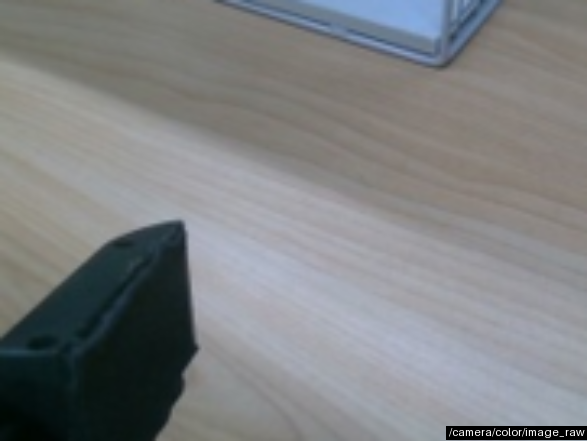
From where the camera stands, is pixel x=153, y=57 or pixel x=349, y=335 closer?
Pixel x=349, y=335
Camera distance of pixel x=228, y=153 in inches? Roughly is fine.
10 inches
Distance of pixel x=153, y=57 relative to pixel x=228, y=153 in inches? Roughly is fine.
3 inches
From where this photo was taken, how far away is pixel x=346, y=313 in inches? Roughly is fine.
8 inches
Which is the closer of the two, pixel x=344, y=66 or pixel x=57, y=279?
Pixel x=57, y=279
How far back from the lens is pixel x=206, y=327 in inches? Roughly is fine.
8 inches
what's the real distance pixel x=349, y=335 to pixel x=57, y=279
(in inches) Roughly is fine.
4 inches
